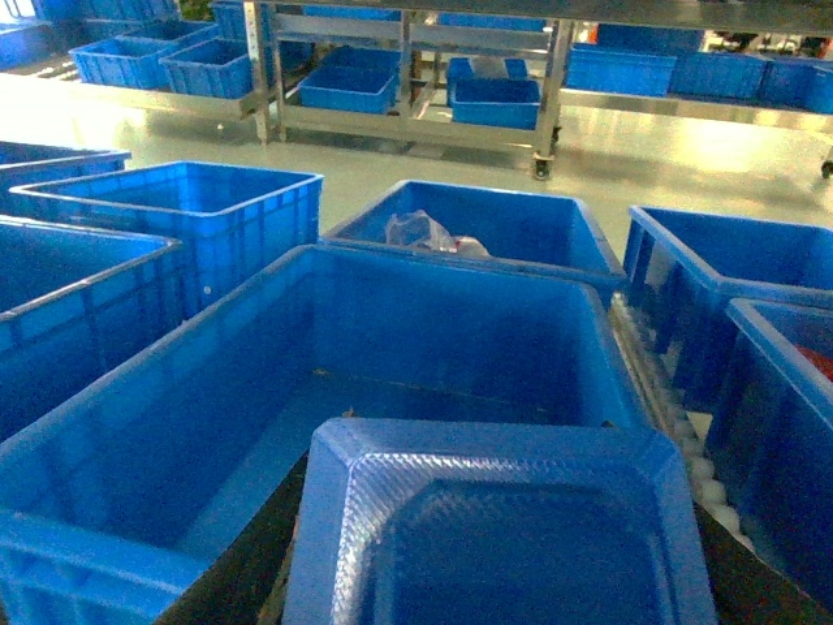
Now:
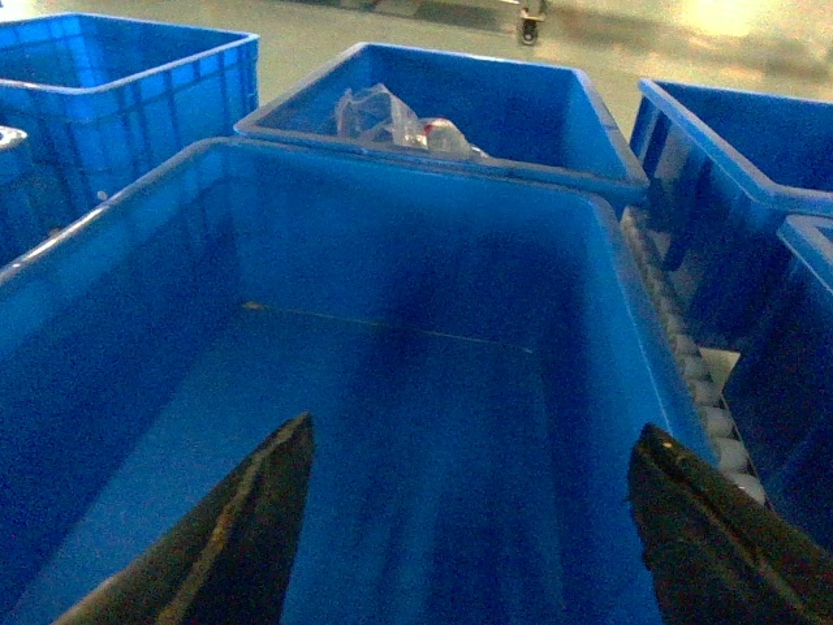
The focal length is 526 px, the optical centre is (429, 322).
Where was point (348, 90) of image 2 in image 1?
[394, 215]
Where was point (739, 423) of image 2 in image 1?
[718, 468]
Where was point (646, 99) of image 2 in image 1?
[634, 221]
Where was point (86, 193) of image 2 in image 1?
[196, 288]
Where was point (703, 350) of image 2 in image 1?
[689, 415]
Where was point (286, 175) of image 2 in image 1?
[357, 271]
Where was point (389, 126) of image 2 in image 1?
[428, 242]
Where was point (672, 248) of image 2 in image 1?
[660, 336]
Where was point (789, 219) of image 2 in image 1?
[732, 301]
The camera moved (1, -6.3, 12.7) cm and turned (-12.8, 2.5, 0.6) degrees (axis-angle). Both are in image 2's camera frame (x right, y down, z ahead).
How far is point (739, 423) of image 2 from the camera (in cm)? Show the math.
Same point in image 1: (718, 468)
Lens distortion: small
With the camera's turn undone = (718, 468) rotated by (12.8, -2.5, -0.6) degrees = (680, 342)
Parallax in y = 342 - 423 = -81 px
Pixels from centre = 342 - 322 = 20 px
Depth = (focal length · move down - pixels from centre · move ahead) / parallax = (526 · (-6.3) - 20 · 12.7) / (-81) = (-3313.8 - 254) / (-81) = -3567.8 / (-81) = 44.0 cm
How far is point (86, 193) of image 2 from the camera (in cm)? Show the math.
Same point in image 1: (196, 288)
Lens distortion: small
With the camera's turn undone = (196, 288) rotated by (12.8, -2.5, -0.6) degrees = (157, 167)
Parallax in x = 157 - 86 = 71 px
Pixels from centre = 157 - 429 = -272 px
Depth = (focal length · move right - pixels from centre · move ahead) / parallax = (526 · 1 - (-272) · 12.7) / 71 = (526 - (-3454.4)) / 71 = 3980.4 / 71 = 56.1 cm
